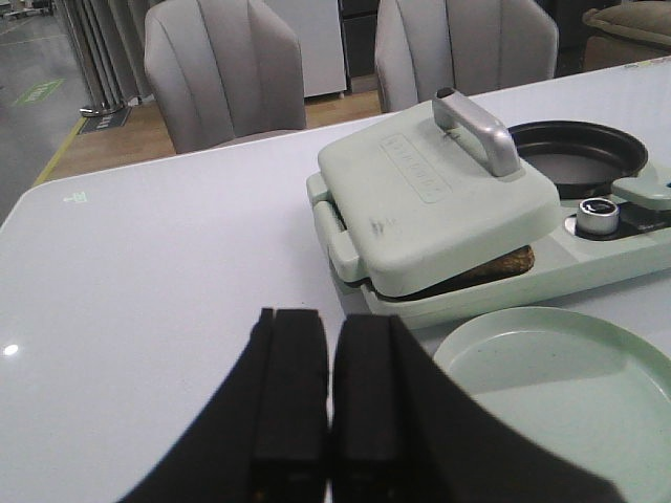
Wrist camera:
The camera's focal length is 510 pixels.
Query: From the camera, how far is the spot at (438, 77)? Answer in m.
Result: approx. 1.390 m
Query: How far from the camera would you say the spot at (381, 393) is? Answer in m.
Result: approx. 0.086 m
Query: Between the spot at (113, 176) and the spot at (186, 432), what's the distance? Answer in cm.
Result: approx. 86.5 cm
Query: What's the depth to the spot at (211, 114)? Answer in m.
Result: approx. 1.664 m
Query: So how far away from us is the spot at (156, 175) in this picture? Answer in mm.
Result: approx. 839 mm
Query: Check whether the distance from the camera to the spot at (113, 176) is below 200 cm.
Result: yes
